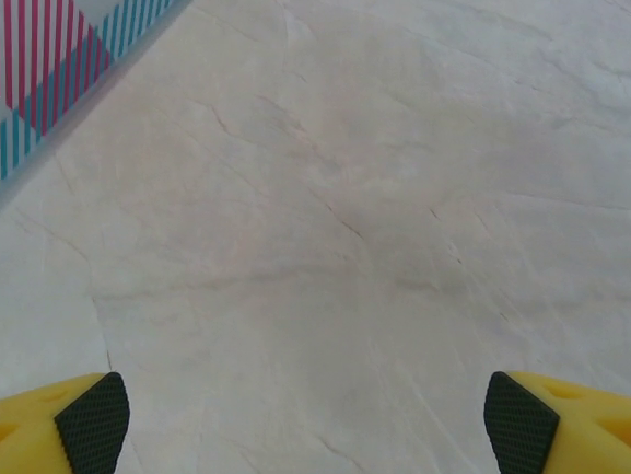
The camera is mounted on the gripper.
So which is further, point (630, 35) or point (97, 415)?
point (630, 35)

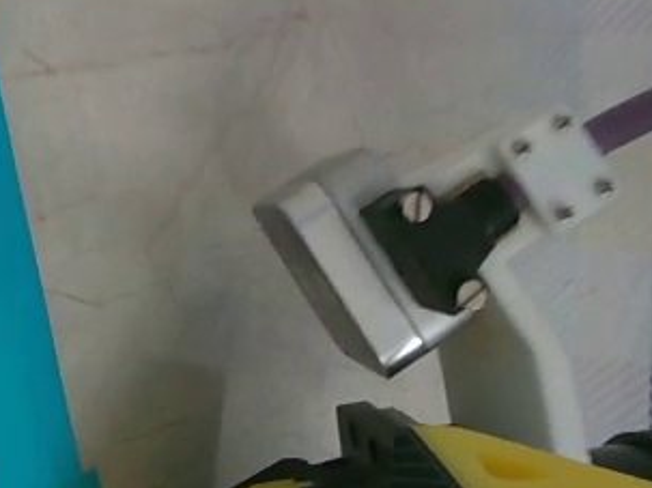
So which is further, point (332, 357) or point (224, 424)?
point (332, 357)

